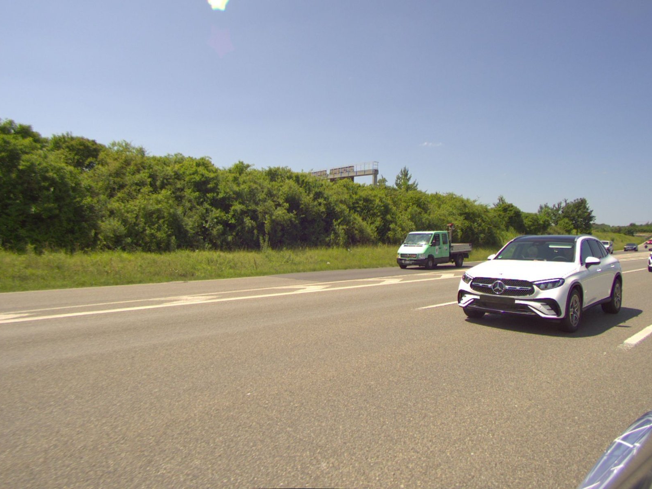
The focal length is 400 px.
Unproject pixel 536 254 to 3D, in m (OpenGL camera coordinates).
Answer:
(4.69, -0.20, -9.31)

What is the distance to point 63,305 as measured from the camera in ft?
28.7

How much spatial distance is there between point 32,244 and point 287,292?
42.7 feet

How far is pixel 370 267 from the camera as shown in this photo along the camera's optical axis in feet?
73.2

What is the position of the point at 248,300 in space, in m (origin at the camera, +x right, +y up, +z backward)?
(-1.89, -1.33, -9.79)

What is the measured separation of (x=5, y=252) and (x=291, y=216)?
1565 centimetres

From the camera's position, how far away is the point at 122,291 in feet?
37.5

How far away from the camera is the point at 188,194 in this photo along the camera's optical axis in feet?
79.1

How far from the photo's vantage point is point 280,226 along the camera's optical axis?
89.6 feet

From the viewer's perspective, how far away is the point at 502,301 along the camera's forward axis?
740cm

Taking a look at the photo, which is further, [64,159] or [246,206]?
[246,206]

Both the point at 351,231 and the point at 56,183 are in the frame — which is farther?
the point at 351,231

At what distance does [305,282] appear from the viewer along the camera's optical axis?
1453cm

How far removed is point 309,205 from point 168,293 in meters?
18.3

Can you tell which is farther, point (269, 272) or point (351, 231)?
point (351, 231)

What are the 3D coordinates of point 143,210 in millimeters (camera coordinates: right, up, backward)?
(-9438, 1711, -20352)

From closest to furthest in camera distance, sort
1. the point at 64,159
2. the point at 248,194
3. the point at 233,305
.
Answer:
the point at 233,305 → the point at 64,159 → the point at 248,194

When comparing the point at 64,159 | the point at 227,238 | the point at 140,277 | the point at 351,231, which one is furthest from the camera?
the point at 351,231

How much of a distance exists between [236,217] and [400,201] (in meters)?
21.9

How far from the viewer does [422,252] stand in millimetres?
22415

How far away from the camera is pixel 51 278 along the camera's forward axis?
12.6 metres

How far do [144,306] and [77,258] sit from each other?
968 centimetres

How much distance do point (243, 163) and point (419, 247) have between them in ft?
47.8
